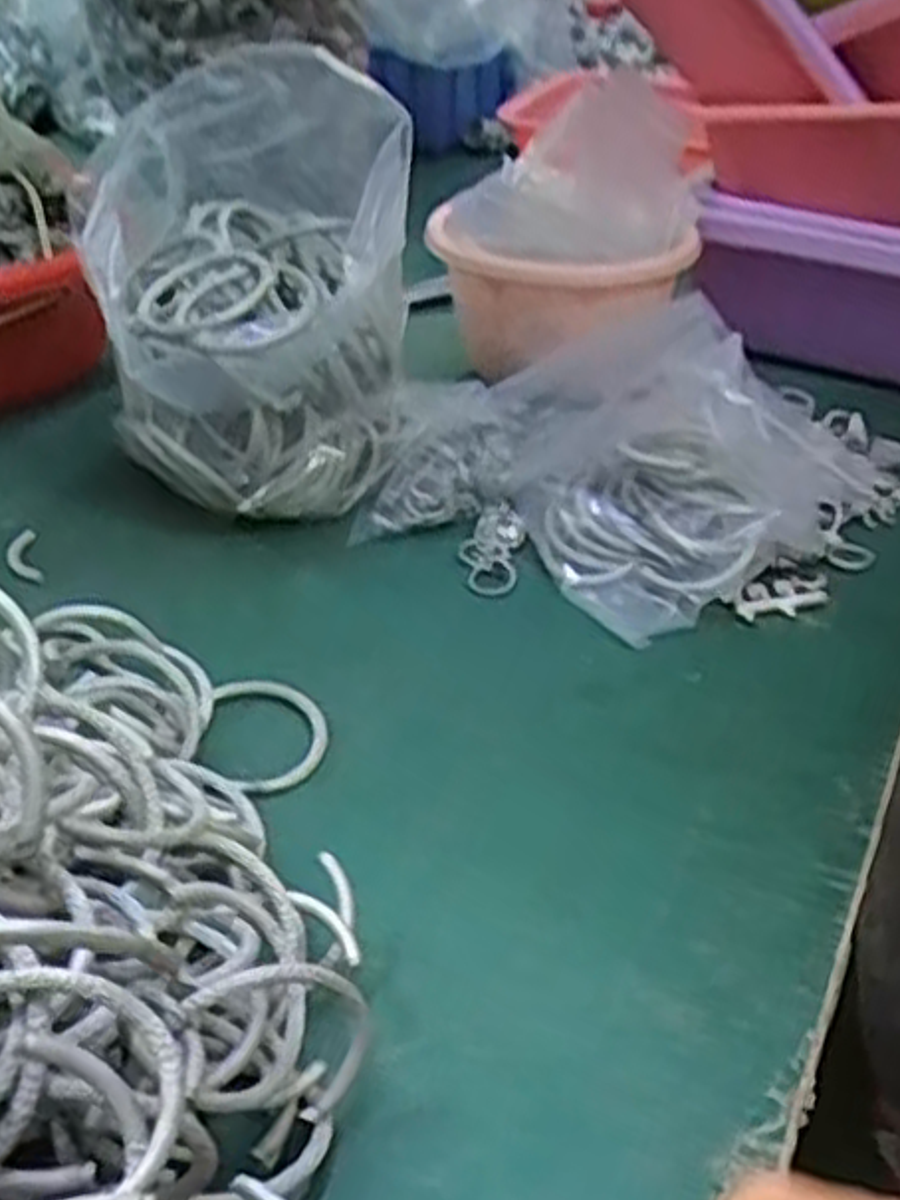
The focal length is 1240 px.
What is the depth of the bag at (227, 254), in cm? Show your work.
Edges: (244, 46), (244, 519)
Actual size ≈ 20.8 cm
Size in pixels = 519 - 46 = 473 px
Distance = focal length · actual size / size in pixels = 1240 · 20.8 / 473 = 54.5 cm
